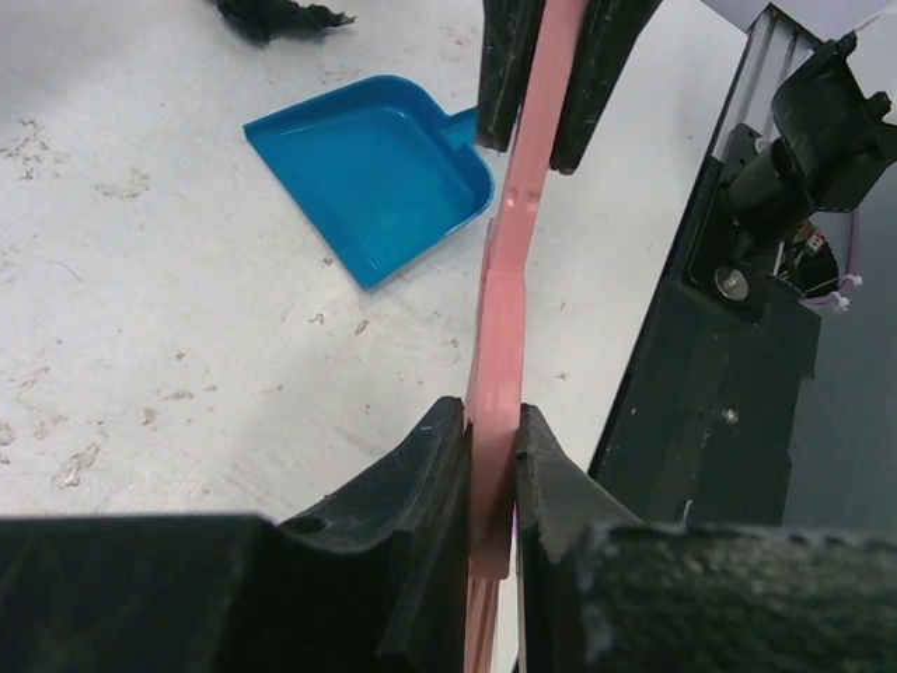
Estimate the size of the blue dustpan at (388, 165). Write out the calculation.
Actual span ≈ 11.5 cm
Edges: (337, 90), (439, 240)
Apparent span = √((439 − 337)² + (240 − 90)²) = 181 px
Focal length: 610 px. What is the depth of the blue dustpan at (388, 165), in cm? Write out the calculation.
Distance from the camera = focal length × actual span ÷ apparent span = 610 × 11.5 ÷ 181 = 38.8 cm
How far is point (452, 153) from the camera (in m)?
0.402
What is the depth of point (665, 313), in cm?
43.3
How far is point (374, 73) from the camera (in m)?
0.418
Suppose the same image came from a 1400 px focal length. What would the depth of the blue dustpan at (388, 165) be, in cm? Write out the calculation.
Distance from the camera = focal length × actual span ÷ apparent span = 1400 × 11.5 ÷ 181 = 89.0 cm
